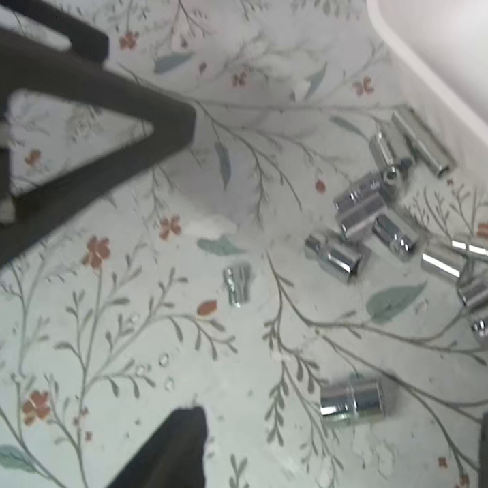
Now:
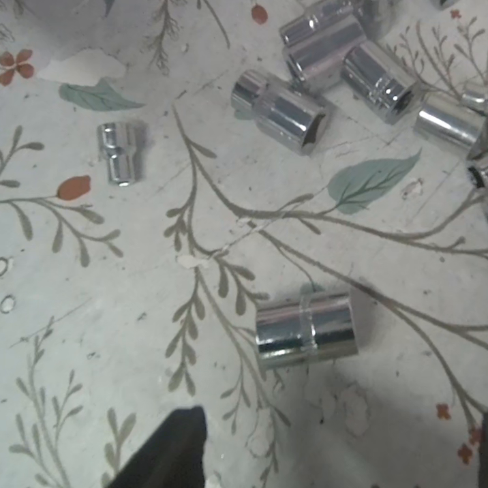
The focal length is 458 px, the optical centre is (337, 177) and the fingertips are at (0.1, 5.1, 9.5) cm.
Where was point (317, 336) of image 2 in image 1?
[357, 408]
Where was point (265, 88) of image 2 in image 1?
[324, 243]
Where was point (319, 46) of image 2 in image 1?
[357, 214]
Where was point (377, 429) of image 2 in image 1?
[399, 473]
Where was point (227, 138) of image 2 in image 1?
[301, 273]
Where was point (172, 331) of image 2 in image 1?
[268, 403]
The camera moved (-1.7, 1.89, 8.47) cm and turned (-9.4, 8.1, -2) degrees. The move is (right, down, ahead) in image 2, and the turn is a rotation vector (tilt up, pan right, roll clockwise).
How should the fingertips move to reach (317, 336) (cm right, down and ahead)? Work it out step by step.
Match in image 1: (357, 408)
Lens distortion: small
With the camera's turn undone = (357, 408) rotated by (9.4, -8.1, 2) degrees = (286, 320)
Shift in x = 286 - 317 = -31 px
Pixels from centre = 286 - 337 = -51 px
Depth = (focal length * move right - pixels from centre * move ahead) / shift = (458 * (-1.7) - (-51) * 8.47) / (-31) = (-778.6 - (-431.97)) / (-31) = -346.63 / (-31) = 11.2 cm
Right of the camera ≈ -0.5 cm
Down from the camera ≈ 3.6 cm
From the fingertips = (right, down, depth) - fingertips = (-0.5, 3.6, 11.2) - (0.1, 5.1, 9.5) = (-0.6, -1.5, 1.7) cm
Between the fingers? no
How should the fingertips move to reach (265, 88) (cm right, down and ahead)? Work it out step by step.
Match in image 1: (324, 243)
Lens distortion: small, but non-square pixels can throw off triangulation
Estimated depth ≈ 14.4 cm
Right of the camera ≈ -2.3 cm
Down from the camera ≈ -2.6 cm
From the fingertips = (right, down, depth) - fingertips = (-2.3, -2.6, 14.4) - (0.1, 5.1, 9.5) = (-2.4, -7.7, 4.9) cm
Between the fingers? no
